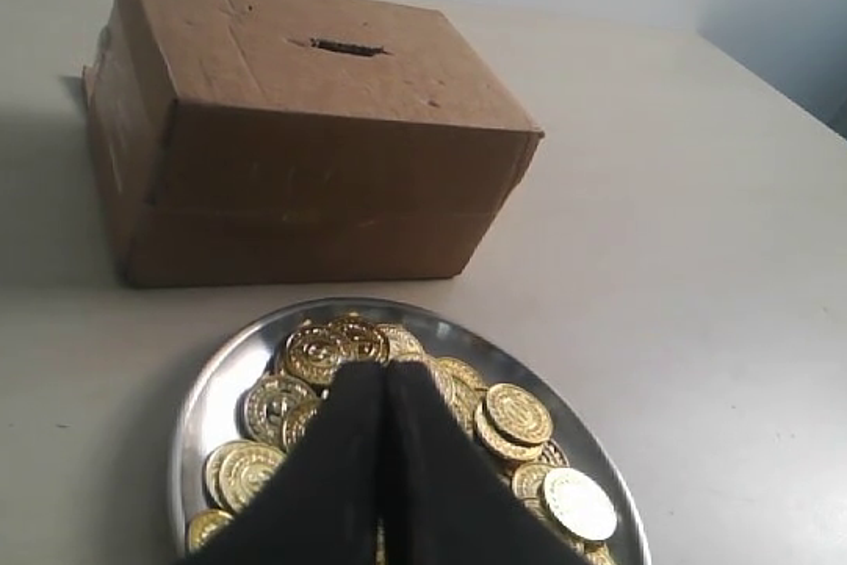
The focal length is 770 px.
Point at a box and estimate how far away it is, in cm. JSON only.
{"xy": [309, 158], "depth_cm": 34.5}
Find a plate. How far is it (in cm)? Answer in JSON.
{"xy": [205, 395], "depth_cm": 31.2}
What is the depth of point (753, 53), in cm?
120.3
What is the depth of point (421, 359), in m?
0.374
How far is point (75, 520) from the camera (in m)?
0.271
